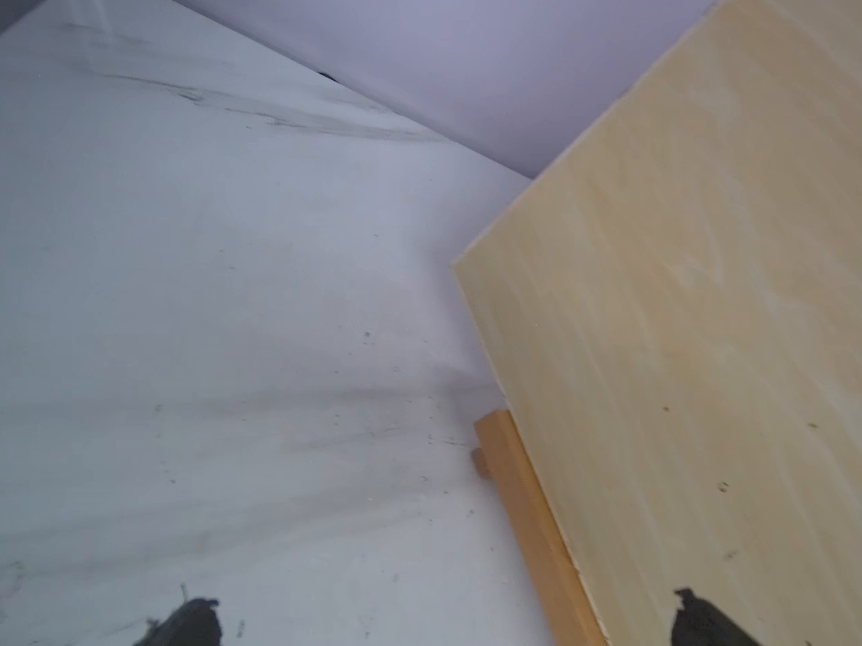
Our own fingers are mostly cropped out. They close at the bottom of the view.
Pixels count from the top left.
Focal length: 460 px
Along the approach direction, how far must the gripper still advance to reach the board @ (794,294)? Round it.
roughly 5 inches
Sideways move to line up with the board @ (794,294), please. Round it.
right 5 inches
Say whether I should move up or down, in my camera's view, to point at the board @ (794,294).
up
